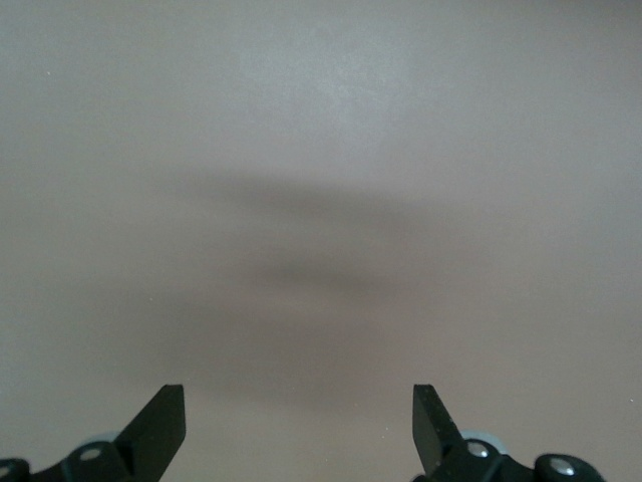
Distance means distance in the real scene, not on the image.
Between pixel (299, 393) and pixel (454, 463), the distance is 46.9cm.
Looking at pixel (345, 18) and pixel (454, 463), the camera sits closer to pixel (454, 463).
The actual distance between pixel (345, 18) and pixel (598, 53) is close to 27.4cm.
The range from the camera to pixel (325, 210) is 46.8cm.
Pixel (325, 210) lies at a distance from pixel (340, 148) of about 7.5cm.
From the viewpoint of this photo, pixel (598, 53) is 41.4cm away.
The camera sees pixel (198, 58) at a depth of 42.5cm.
